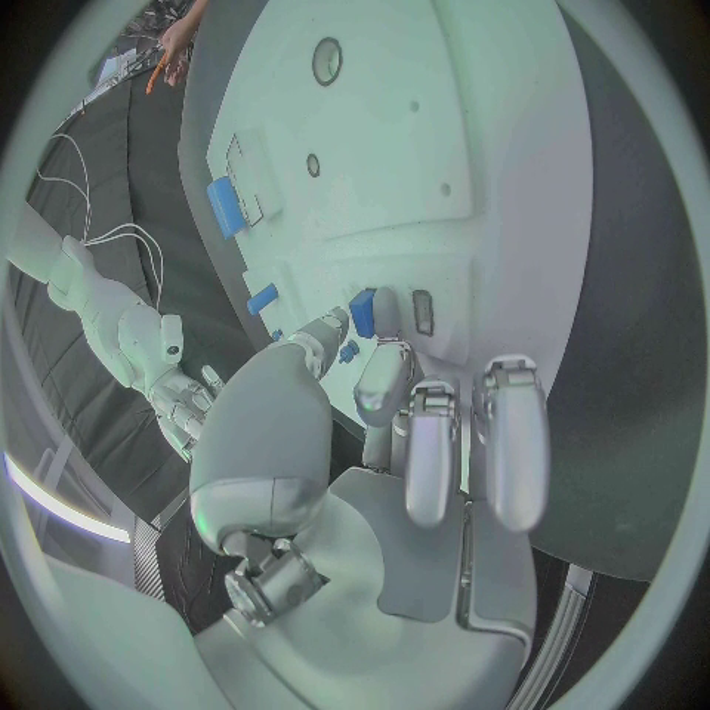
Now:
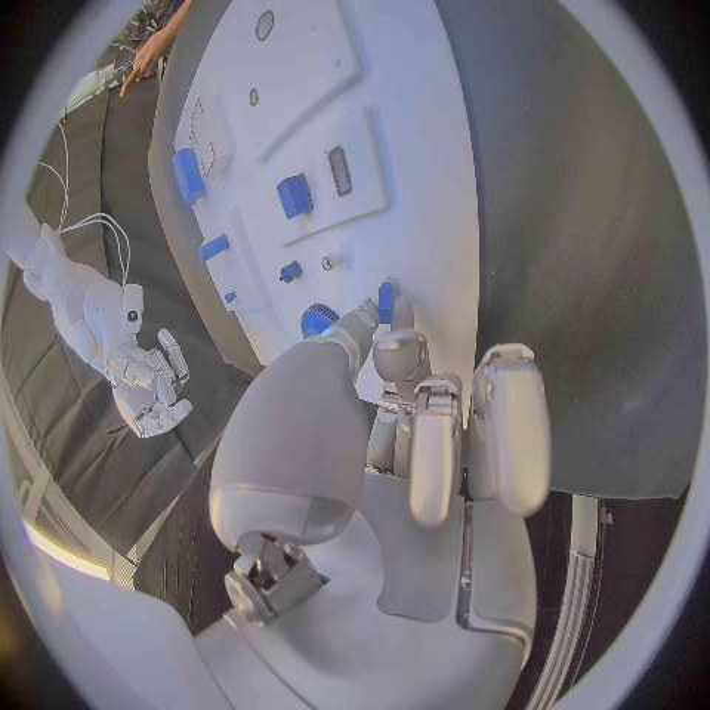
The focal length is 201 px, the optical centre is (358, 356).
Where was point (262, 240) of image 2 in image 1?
[318, 307]
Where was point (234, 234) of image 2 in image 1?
[284, 287]
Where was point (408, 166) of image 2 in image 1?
[497, 337]
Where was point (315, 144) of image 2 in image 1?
[397, 267]
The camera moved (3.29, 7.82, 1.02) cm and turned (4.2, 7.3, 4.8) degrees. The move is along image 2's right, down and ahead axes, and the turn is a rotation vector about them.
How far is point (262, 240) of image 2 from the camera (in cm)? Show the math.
Same point in image 1: (318, 307)
Lens distortion: too large to triangulate
Depth ~ 18.7 cm
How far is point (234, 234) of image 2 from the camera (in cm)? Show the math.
Same point in image 1: (284, 287)
Lens distortion: too large to triangulate
Depth ~ 19.0 cm
